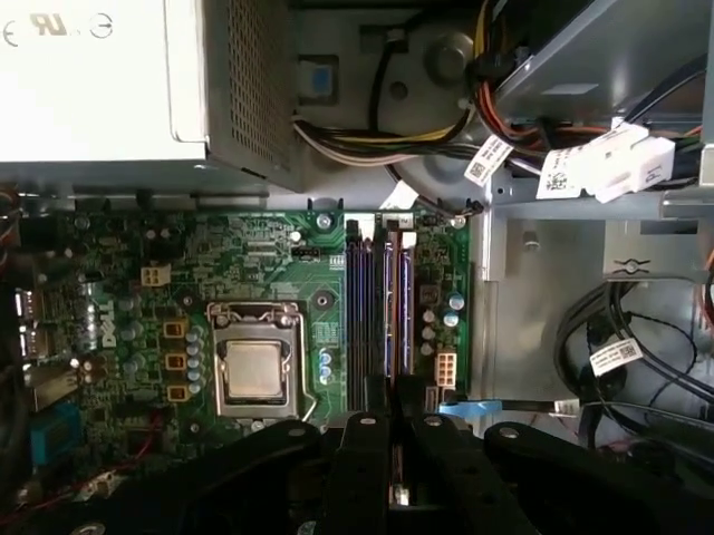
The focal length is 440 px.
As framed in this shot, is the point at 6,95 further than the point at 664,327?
No

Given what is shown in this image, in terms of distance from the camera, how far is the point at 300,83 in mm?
237

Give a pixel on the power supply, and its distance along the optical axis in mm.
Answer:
(90, 78), 93 mm

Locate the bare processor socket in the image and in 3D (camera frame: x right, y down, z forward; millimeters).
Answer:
(258, 369), at (-55, 54, 244)

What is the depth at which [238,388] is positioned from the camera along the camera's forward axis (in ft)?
0.806

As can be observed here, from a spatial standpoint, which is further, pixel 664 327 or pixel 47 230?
pixel 664 327

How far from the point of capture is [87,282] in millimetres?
244

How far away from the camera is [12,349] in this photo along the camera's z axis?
19.5cm

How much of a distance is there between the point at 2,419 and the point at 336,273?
0.540ft

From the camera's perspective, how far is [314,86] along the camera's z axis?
23.8 centimetres

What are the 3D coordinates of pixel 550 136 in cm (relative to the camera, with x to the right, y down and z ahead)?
(9.6, -6.7, 21.7)

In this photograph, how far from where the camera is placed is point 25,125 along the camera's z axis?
9.4 cm

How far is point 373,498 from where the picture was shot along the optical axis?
79 mm

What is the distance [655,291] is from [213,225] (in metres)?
0.257

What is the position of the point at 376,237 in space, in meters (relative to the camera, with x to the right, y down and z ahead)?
(0.010, -0.018, 0.235)

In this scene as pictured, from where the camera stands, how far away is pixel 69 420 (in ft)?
0.810

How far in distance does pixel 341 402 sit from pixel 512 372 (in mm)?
105

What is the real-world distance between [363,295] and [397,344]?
3.5 cm

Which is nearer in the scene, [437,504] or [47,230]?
[437,504]
